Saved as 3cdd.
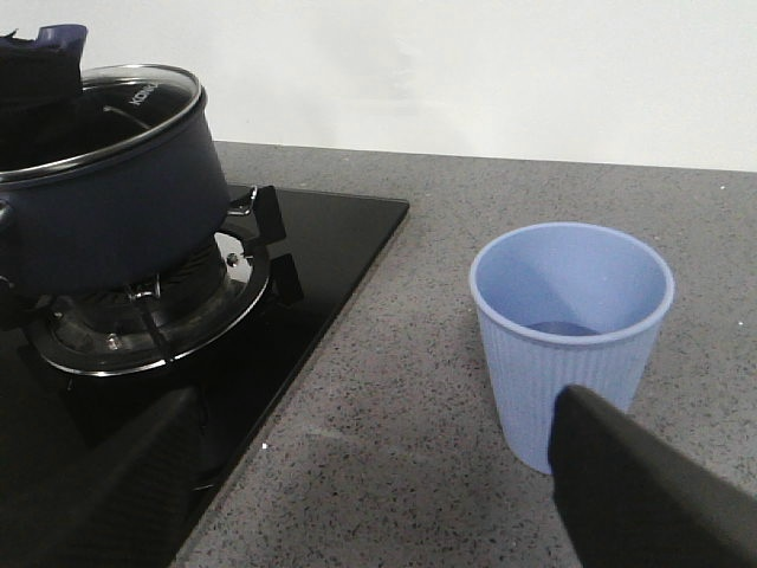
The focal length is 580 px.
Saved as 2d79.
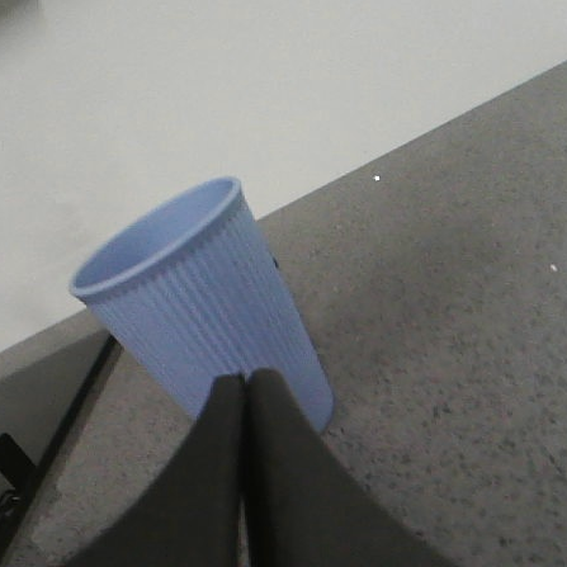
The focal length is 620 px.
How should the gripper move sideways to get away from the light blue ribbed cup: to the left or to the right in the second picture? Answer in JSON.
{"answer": "right"}
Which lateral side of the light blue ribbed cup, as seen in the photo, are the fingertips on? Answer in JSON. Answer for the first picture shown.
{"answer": "left"}
